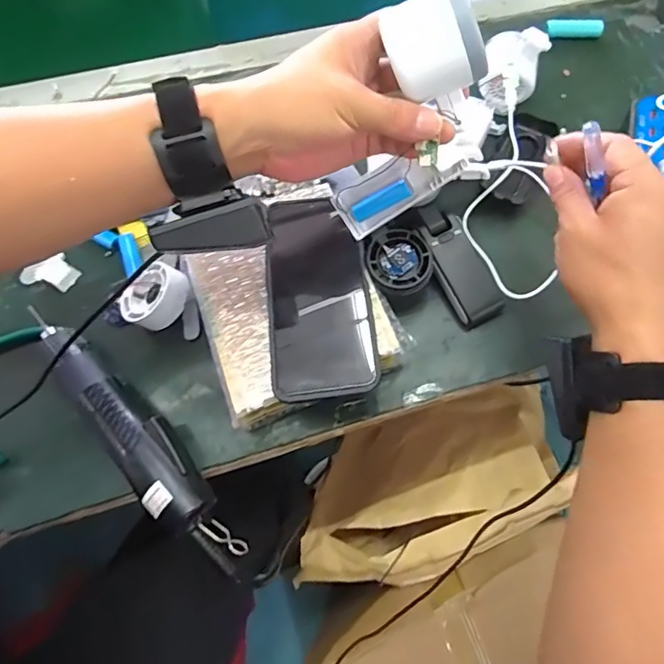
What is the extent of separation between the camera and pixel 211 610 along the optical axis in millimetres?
560

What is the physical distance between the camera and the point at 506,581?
0.665 metres

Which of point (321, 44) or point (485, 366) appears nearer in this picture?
point (321, 44)

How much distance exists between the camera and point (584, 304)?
11.95 inches

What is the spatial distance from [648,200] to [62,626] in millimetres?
646

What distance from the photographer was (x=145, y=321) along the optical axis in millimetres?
435

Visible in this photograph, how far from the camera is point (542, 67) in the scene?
0.514 meters

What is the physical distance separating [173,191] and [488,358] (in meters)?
0.289

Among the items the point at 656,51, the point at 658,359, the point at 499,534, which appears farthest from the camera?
the point at 499,534

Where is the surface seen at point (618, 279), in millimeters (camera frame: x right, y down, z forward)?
(176, -33, 285)

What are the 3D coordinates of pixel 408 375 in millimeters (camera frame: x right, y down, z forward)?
(69, 34, 434)

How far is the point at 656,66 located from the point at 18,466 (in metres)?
0.745

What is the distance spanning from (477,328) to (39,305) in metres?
0.395

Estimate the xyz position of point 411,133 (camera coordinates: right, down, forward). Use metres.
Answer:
(0.050, -0.124, 0.291)

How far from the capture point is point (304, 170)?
327 millimetres

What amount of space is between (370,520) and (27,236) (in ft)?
1.811

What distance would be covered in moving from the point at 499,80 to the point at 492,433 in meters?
0.461

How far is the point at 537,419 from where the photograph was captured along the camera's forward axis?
0.720m

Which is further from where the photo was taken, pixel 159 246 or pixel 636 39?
pixel 636 39

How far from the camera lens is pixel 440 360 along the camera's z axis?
435 mm

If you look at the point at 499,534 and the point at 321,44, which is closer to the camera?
the point at 321,44

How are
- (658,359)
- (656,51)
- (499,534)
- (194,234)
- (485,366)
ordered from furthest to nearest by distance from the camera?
(499,534) → (656,51) → (485,366) → (194,234) → (658,359)

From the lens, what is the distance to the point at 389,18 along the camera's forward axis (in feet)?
0.920
